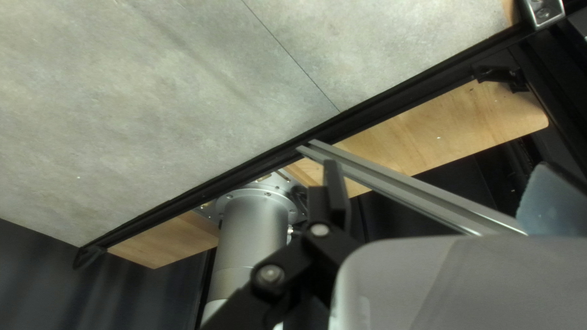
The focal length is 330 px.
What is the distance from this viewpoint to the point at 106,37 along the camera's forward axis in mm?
294

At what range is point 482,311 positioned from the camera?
6.5cm

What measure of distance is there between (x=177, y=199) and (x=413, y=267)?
459mm

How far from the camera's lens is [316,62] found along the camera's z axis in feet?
1.001

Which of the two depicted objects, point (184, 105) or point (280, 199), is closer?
point (184, 105)

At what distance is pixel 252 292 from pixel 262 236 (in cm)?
33.9

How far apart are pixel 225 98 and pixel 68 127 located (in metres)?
0.203

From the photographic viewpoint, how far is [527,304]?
2.57 inches

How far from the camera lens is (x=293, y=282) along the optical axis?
0.103 meters

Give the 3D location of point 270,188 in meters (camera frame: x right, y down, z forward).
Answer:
(-0.029, 0.030, 0.466)

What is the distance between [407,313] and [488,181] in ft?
2.093

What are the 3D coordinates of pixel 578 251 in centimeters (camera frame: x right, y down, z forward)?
(6.6, 2.0, 7.6)

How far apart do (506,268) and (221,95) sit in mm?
309

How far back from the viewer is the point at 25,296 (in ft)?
1.824

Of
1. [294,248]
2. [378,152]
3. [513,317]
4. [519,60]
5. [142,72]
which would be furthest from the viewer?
[378,152]

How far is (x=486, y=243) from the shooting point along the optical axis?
8.0cm

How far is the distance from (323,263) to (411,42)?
0.857 ft

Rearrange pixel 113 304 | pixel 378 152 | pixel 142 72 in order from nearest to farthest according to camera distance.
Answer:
pixel 142 72 < pixel 378 152 < pixel 113 304

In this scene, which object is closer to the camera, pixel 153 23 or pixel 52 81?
pixel 153 23

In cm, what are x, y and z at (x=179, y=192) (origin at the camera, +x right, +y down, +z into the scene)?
(-16.4, 3.8, 48.4)

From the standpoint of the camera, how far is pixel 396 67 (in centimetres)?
30.4

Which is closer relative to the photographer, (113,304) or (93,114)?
(93,114)

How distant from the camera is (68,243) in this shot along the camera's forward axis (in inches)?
25.13
